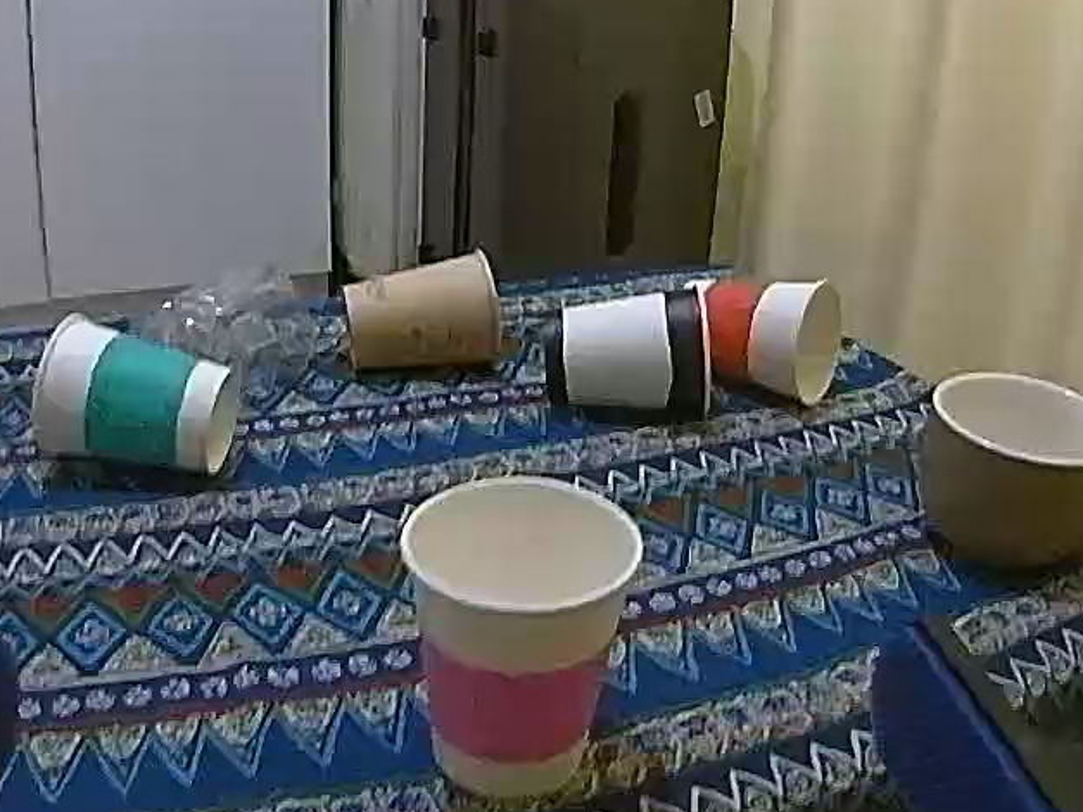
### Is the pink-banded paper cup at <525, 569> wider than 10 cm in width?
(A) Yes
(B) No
(B)

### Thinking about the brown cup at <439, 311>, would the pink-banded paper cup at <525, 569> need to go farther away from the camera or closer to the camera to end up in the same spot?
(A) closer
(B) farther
(B)

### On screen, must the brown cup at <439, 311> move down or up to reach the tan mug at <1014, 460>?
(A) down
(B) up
(A)

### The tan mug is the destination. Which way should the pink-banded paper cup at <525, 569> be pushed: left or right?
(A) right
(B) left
(A)

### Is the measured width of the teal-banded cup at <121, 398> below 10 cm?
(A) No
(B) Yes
(B)

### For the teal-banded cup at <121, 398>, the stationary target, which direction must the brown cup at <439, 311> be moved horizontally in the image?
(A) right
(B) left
(B)

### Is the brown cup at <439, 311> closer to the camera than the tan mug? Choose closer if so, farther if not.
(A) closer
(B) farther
(B)

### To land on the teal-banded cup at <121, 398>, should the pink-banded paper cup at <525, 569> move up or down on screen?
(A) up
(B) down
(A)

